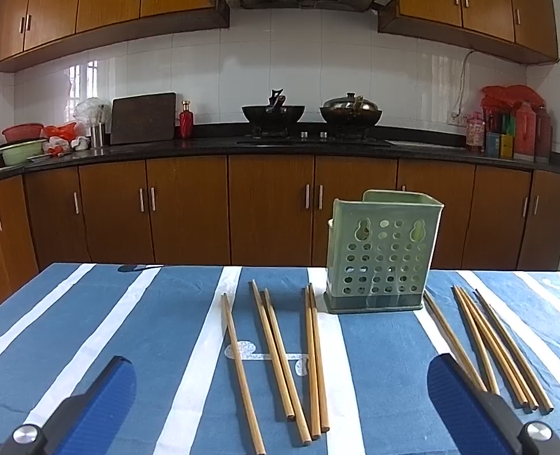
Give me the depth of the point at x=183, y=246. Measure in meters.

The picture puts the point at x=183, y=246 at a depth of 1.65 m.

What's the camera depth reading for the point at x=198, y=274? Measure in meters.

The range from the camera to the point at x=198, y=274 is 0.53 m.

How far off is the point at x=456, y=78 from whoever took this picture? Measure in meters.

The point at x=456, y=78 sits 1.93 m from the camera.

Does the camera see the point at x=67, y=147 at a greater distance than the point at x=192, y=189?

yes

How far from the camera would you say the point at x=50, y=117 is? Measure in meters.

The camera sees the point at x=50, y=117 at a depth of 2.01 m.

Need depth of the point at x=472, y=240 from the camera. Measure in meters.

The camera sees the point at x=472, y=240 at a depth of 1.63 m.

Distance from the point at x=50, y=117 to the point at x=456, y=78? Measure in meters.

The real-world distance between the point at x=456, y=78 and the point at x=50, y=117 is approximately 2.75 m.

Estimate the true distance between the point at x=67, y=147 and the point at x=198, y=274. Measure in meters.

The point at x=67, y=147 and the point at x=198, y=274 are 1.94 m apart.

